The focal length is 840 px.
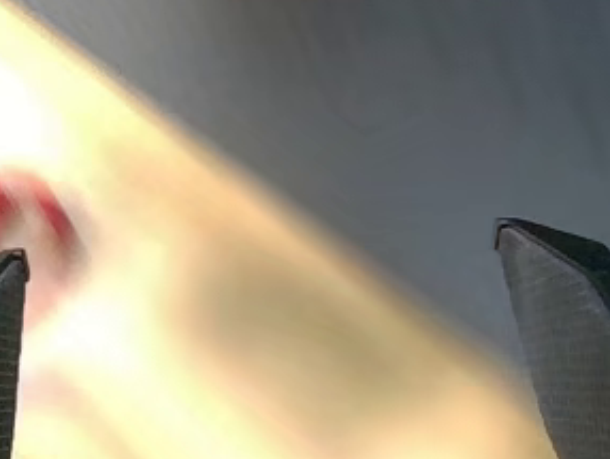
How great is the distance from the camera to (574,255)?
11.2cm

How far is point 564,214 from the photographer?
0.862 feet

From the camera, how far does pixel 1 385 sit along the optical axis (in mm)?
108

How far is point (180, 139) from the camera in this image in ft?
1.26

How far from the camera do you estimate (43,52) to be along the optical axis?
0.41 meters

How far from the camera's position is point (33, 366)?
316 mm
